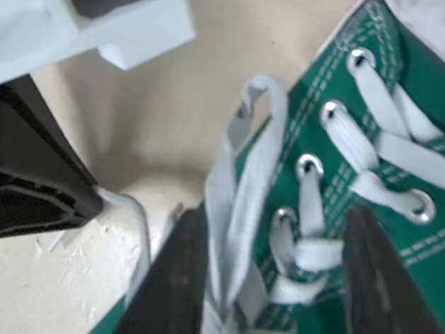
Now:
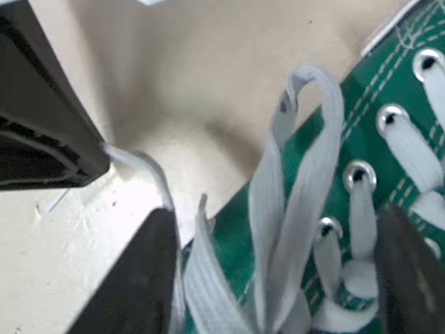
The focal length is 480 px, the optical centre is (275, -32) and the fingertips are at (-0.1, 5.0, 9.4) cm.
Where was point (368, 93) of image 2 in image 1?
[312, 94]
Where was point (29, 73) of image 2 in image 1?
[29, 133]
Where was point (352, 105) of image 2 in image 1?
[298, 105]
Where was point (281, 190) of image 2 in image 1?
[233, 180]
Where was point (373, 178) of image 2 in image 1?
[319, 168]
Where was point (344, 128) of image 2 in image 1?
[291, 125]
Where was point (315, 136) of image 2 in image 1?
[261, 132]
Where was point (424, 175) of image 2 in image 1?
[360, 158]
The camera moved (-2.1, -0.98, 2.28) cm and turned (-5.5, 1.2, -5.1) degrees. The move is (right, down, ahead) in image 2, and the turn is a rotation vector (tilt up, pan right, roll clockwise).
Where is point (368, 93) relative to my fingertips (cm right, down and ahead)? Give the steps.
In image 1: (312, 94)
Lens distortion: small
With the camera's turn undone = (312, 94) rotated by (5.5, -1.2, 5.1) degrees = (292, 48)
Shift in x = 292 - 368 = -76 px
Pixels from centre = 292 - 275 = 17 px
Depth = (focal length * move right - pixels from centre * move ahead) / shift = (480 * (-2.1) - 17 * 2.28) / (-76) = (-1008 - 38.76) / (-76) = -1046.76 / (-76) = 13.8 cm
Right of the camera: about 2.7 cm
Down from the camera: about 3.4 cm
Offset = (right, down, depth) - fingertips = (2.7, 3.4, 13.8) - (-0.1, 5.0, 9.4) = (2.8, -1.6, 4.4) cm
Is that point where the fingertips would close? no
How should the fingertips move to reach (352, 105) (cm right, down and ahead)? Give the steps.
In image 1: (298, 105)
Lens distortion: small
With the camera's turn undone = (298, 105) rotated by (5.5, -1.2, 5.1) degrees = (278, 57)
Shift in x = 278 - 352 = -74 px
Pixels from centre = 278 - 275 = 3 px
Depth = (focal length * move right - pixels from centre * move ahead) / shift = (480 * (-2.1) - 3 * 2.28) / (-74) = (-1008 - 6.84) / (-74) = -1014.84 / (-74) = 13.7 cm
Right of the camera: about 2.2 cm
Down from the camera: about 3.7 cm
Offset = (right, down, depth) - fingertips = (2.2, 3.7, 13.7) - (-0.1, 5.0, 9.4) = (2.3, -1.3, 4.3) cm
Is that point where the fingertips would close? no
